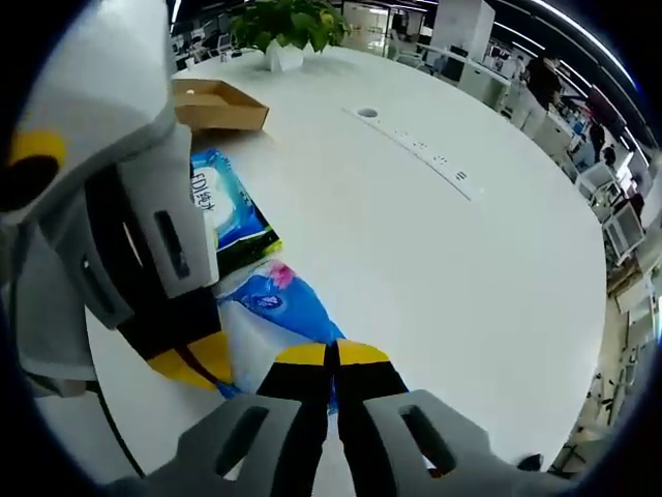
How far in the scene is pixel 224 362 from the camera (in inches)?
3.43

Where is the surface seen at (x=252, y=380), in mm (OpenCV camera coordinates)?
(-47, 80, 105)

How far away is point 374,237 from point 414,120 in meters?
0.303

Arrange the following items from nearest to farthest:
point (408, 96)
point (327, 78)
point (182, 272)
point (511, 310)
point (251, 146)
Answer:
point (182, 272)
point (511, 310)
point (251, 146)
point (408, 96)
point (327, 78)

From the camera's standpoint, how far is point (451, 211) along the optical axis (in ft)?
0.800

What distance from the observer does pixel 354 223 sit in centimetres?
22.8

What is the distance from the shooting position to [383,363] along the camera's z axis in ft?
0.261

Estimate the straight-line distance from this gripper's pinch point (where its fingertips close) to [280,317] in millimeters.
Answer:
45

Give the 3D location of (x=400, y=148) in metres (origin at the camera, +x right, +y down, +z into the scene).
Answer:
(0.106, -0.149, 0.304)

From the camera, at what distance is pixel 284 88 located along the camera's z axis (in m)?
0.435

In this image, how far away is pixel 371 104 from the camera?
0.388m

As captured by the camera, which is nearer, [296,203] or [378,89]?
[296,203]

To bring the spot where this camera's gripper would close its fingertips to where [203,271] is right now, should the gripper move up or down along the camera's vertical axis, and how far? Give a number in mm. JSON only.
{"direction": "up", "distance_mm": 45}

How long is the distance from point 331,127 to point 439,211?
22.0cm

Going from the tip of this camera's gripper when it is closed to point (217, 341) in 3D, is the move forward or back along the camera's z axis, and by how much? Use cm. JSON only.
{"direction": "back", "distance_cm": 4.4}

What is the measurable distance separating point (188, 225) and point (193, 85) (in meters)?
0.548

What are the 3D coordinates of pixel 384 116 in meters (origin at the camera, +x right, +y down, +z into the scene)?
(0.100, -0.247, 0.359)

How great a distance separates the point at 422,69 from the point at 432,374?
12.218 ft

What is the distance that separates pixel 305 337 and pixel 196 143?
383 millimetres

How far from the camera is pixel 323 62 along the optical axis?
600 millimetres

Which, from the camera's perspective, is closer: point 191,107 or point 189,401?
point 189,401

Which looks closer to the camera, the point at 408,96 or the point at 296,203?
the point at 296,203

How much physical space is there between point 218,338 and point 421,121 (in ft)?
1.524

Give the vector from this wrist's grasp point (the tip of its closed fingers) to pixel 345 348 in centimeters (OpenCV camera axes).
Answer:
(-0.5, -0.7, -3.3)

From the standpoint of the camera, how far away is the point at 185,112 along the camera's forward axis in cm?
18.9

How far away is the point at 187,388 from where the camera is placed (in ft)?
0.443

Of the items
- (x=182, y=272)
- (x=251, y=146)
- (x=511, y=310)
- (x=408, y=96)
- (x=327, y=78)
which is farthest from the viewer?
(x=327, y=78)
